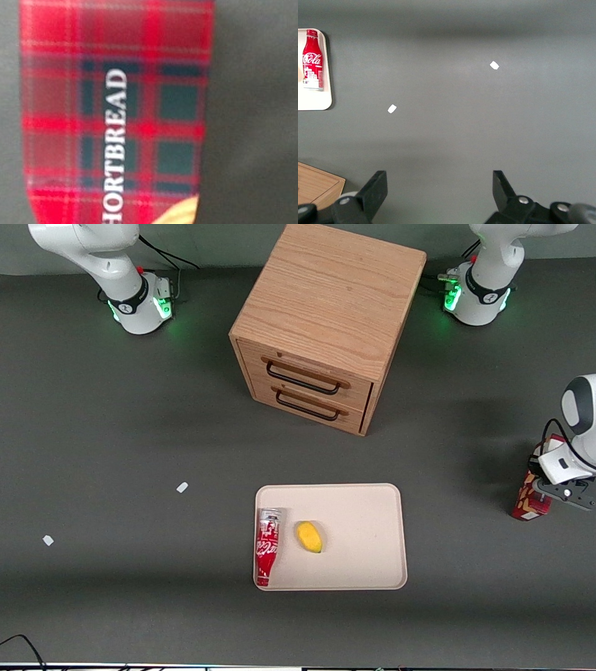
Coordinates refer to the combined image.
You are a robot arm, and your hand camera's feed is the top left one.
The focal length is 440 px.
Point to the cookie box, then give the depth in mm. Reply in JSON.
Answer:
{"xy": [118, 131], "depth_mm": 98}

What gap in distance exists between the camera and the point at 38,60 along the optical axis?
9.5 centimetres

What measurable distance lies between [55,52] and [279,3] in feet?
0.42

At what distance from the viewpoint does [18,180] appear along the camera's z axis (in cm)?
21.2

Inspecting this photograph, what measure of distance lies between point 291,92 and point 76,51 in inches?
5.15

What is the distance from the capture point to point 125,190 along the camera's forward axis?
10.0 cm

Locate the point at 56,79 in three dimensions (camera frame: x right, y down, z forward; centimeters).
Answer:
(-2.0, -0.7, 9.6)

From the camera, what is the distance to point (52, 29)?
94 mm

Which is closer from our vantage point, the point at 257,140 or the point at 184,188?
the point at 184,188

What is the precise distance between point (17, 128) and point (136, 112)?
0.13 m

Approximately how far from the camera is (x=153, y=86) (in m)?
0.10

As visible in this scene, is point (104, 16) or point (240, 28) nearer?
point (104, 16)

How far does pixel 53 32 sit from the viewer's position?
0.09 metres

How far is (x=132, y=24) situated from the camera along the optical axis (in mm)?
93

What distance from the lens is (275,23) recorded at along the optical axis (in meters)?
0.19

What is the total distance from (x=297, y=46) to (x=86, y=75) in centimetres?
12.9

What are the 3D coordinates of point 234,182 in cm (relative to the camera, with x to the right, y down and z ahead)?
(4.1, 3.4, 20.7)
